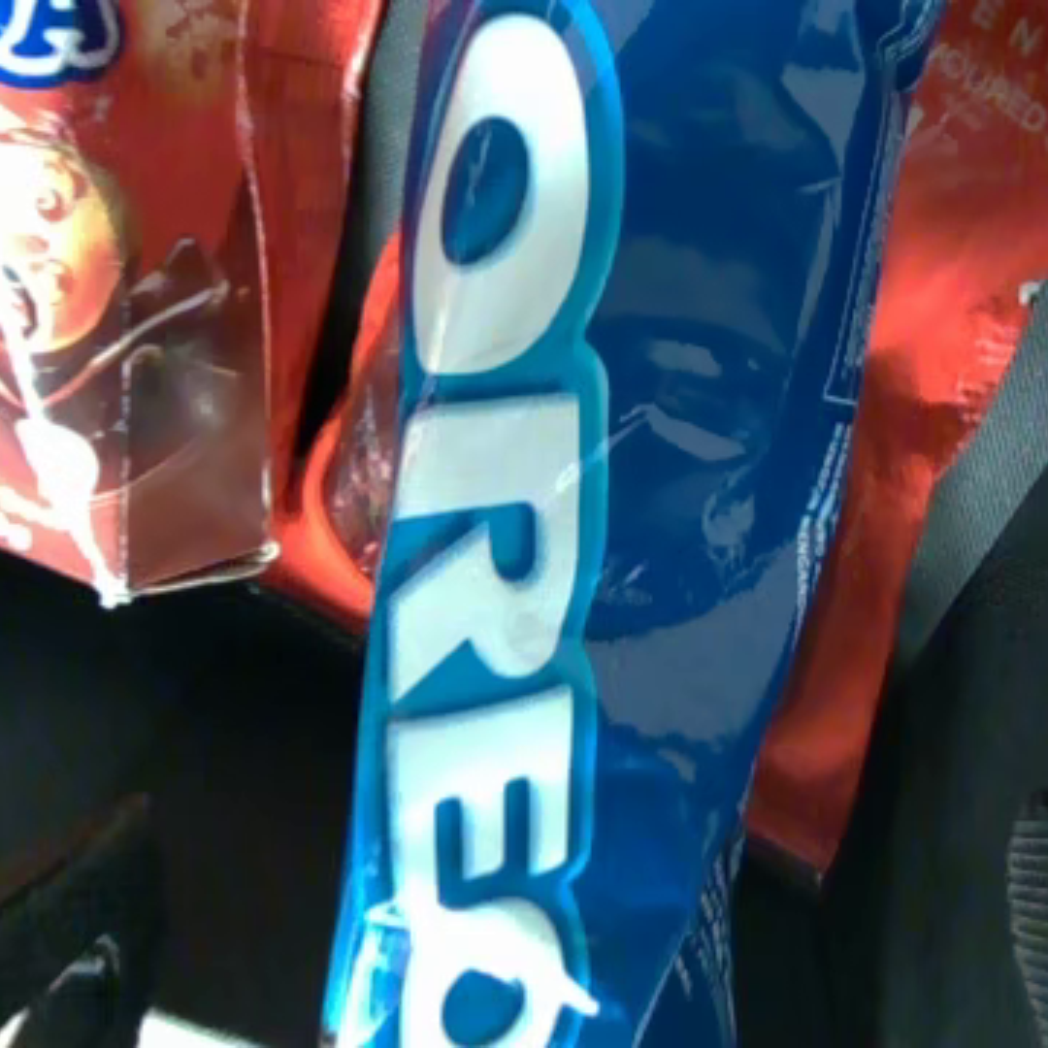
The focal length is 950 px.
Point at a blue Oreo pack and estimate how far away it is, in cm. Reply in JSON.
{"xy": [659, 141], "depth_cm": 6.2}
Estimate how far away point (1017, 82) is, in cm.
9.7
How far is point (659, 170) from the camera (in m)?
0.063
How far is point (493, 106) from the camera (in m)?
0.065
